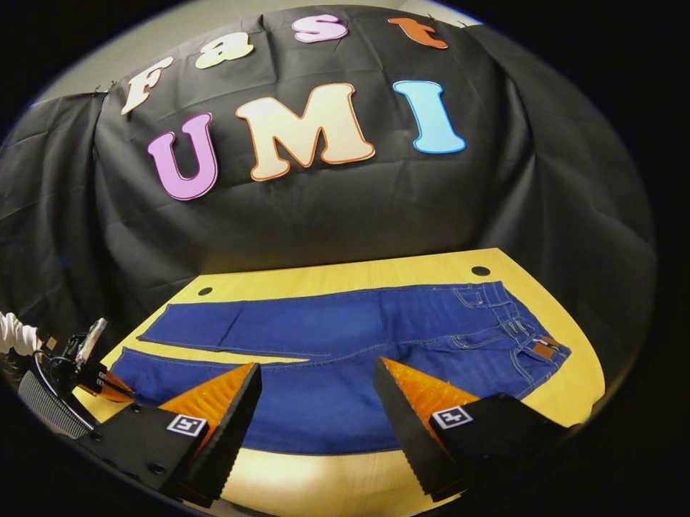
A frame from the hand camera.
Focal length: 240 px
Pixel (359, 215) is how far from the camera? (in millimetres) Tell me briefly. The camera is 668 millimetres from pixel (359, 215).
Pixel (334, 91) is how far from the camera? (in millimetres) Tell me briefly. The camera is 511 millimetres from pixel (334, 91).
Pixel (392, 192) is how far from the camera? (in millimetres) Tell me briefly. The camera is 642 millimetres from pixel (392, 192).
Pixel (369, 418) is how far from the camera? (in millimetres) Tell me briefly. The camera is 230 millimetres from pixel (369, 418).
Pixel (484, 353) is how far from the camera? (in millimetres) Tell me briefly. The camera is 306 millimetres from pixel (484, 353).
Pixel (213, 103) is how far from the camera? (in millimetres) Tell me briefly. The camera is 469 millimetres from pixel (213, 103).
What's the depth of pixel (270, 344) in this frame? (in millimetres) Tell me briefly. Close to 379 millimetres.
